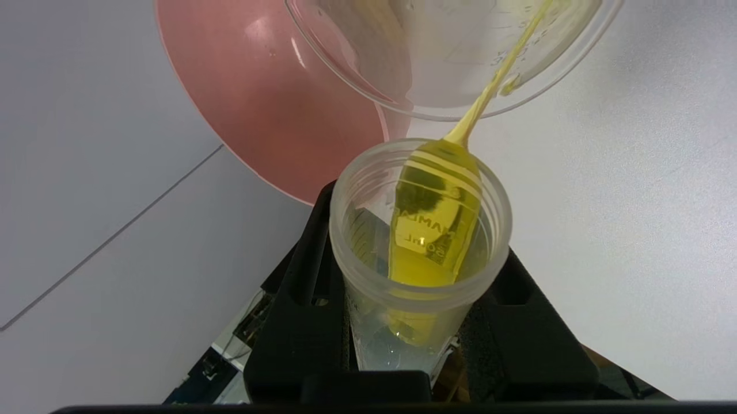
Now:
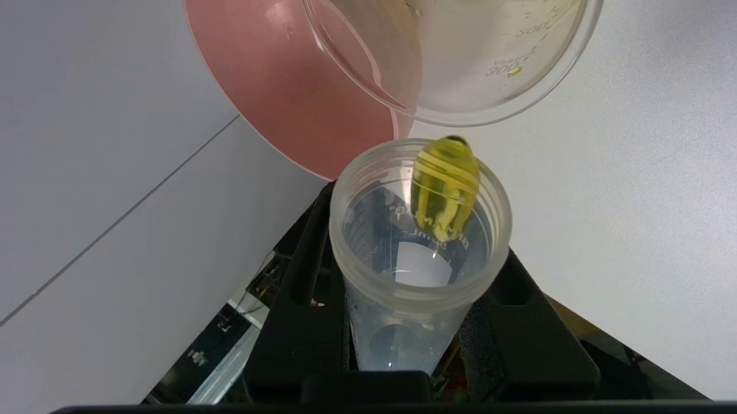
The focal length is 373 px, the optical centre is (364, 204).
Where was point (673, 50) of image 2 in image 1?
[682, 50]
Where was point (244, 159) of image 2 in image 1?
[228, 193]
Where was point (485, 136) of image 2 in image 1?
[480, 156]
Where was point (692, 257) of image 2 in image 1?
[713, 277]
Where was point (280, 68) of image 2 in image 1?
[262, 91]
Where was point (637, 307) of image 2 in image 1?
[653, 336]
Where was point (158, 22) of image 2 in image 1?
[133, 47]
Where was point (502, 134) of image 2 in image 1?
[499, 153]
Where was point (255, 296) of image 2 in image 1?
[243, 340]
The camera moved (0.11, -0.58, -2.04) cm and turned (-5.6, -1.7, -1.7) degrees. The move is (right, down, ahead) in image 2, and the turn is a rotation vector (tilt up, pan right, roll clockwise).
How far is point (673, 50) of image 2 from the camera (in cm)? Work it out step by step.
Same point in image 1: (682, 50)
Lens distortion: small
With the camera's turn undone = (682, 50) rotated by (5.6, 1.7, 1.7) degrees = (723, 11)
Disparity in x = 723 - 673 = 50 px
Pixels from centre = 723 - 364 = 359 px
Depth = (focal length * move right - pixels from centre * move ahead) / disparity = (373 * 0.11 - 359 * (-2.04)) / 50 = (41.03 - (-732.36)) / 50 = 773.39 / 50 = 15.5 cm
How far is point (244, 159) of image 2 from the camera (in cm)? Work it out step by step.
Same point in image 1: (228, 193)
Lens distortion: small
With the camera's turn undone = (228, 193) rotated by (5.6, 1.7, 1.7) degrees = (240, 153)
Disparity in y = 153 - 159 = -6 px, too small to triangulate
Depth: about 47.8 cm
